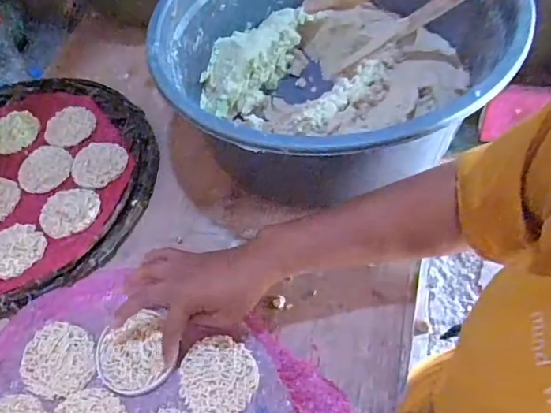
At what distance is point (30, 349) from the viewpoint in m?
0.520

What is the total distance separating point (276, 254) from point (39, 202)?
367 millimetres

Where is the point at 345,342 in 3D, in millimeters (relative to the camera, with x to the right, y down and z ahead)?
(73, 147, 549)

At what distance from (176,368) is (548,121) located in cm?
38.6

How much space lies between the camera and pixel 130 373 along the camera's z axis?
0.501m

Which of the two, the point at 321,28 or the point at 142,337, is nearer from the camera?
the point at 142,337

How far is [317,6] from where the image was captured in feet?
2.518

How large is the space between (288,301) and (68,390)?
258mm

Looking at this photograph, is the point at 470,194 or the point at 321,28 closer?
the point at 470,194

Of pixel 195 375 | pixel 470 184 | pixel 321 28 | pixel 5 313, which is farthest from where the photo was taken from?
pixel 321 28

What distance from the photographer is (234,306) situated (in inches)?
19.17

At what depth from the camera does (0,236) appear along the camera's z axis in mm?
604

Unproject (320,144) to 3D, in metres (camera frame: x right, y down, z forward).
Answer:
(0.041, -0.059, 0.480)

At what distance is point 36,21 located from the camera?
1047 mm

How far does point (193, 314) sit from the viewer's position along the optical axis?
1.577 feet

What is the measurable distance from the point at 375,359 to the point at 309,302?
0.298 ft

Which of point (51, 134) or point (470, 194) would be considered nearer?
point (470, 194)

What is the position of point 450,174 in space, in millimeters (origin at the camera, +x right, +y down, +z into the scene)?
(158, -29, 482)

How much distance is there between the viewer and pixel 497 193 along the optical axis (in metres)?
0.420

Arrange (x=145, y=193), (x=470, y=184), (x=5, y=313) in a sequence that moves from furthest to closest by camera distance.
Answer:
(x=145, y=193), (x=5, y=313), (x=470, y=184)

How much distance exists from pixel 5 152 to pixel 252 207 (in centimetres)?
38.6

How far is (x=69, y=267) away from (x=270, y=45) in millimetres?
435

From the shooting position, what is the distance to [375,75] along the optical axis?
2.091 feet
